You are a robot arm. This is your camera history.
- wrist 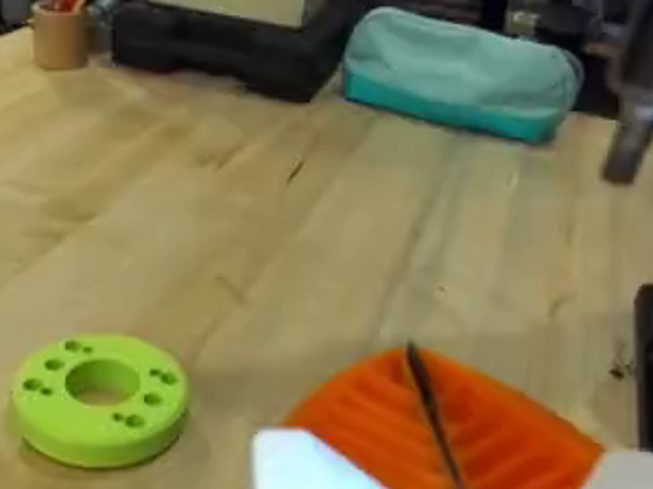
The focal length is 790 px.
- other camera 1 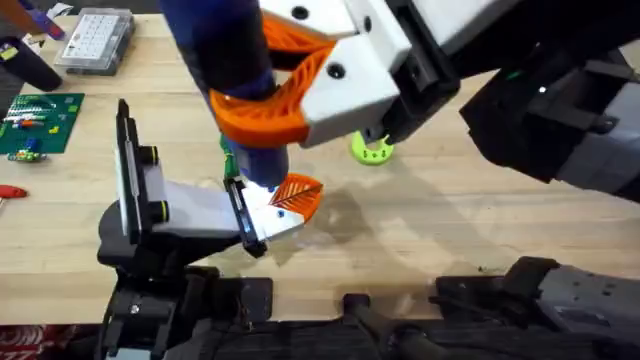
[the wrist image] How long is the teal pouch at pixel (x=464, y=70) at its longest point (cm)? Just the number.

25.9

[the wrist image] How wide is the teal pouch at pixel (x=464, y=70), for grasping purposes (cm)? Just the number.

11.6

